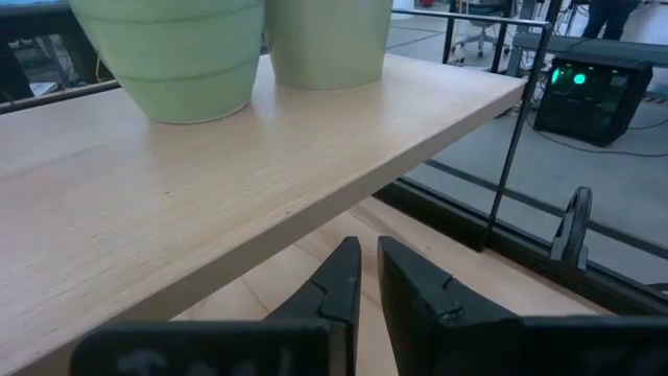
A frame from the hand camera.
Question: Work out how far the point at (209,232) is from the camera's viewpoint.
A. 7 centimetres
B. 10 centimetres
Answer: B

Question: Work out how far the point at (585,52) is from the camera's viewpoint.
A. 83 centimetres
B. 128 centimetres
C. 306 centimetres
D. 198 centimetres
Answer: D

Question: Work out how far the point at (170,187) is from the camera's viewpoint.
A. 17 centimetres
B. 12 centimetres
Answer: B

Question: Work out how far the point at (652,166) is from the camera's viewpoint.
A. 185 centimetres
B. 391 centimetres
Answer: A

